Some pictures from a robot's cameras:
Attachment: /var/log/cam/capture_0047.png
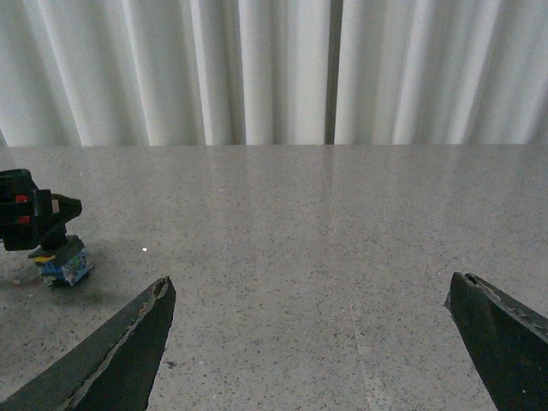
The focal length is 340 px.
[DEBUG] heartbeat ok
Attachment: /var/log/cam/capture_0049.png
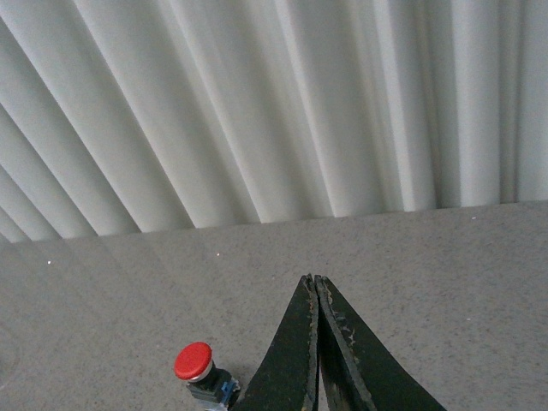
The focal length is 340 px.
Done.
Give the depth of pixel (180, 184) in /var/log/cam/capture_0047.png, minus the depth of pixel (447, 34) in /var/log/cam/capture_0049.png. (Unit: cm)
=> 12.3 cm.
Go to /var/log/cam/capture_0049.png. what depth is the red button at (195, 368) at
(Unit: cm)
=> 31.5 cm.
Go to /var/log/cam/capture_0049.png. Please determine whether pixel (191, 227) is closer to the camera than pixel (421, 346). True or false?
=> False.
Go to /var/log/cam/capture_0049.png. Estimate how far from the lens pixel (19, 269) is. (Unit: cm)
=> 81.9 cm.
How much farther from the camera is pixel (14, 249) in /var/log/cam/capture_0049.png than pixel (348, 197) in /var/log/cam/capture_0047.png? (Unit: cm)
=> 46.1 cm.
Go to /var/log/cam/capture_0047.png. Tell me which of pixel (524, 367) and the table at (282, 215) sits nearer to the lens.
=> Pixel (524, 367).
